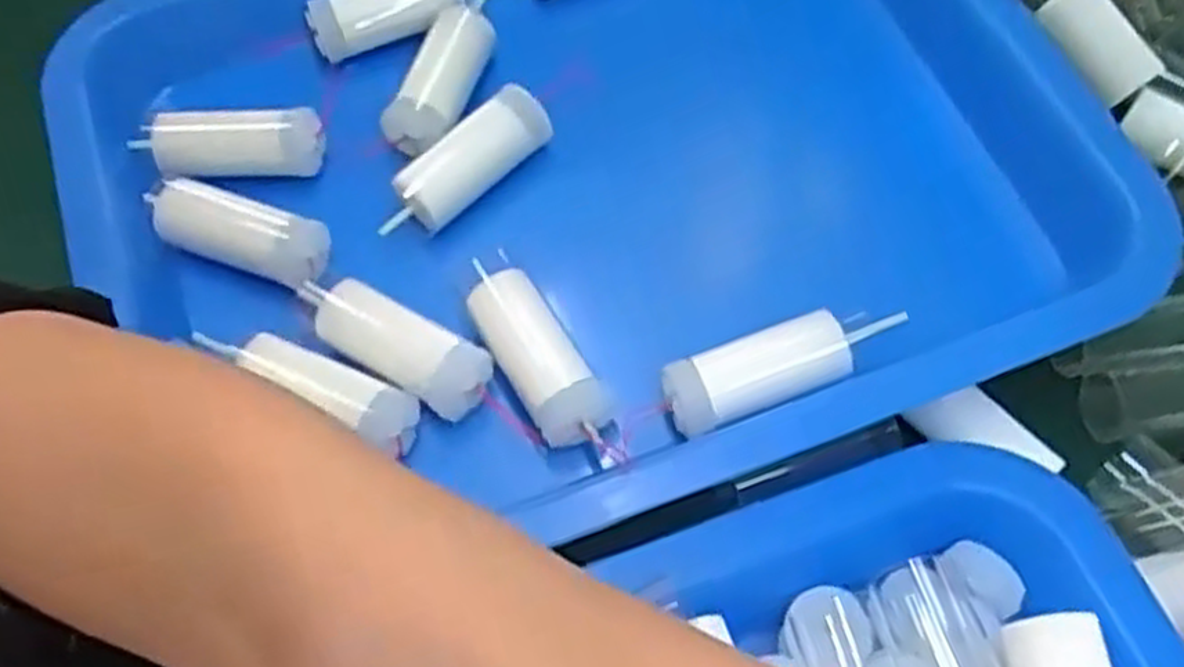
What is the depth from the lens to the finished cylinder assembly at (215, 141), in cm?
31.6
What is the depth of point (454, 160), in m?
0.299
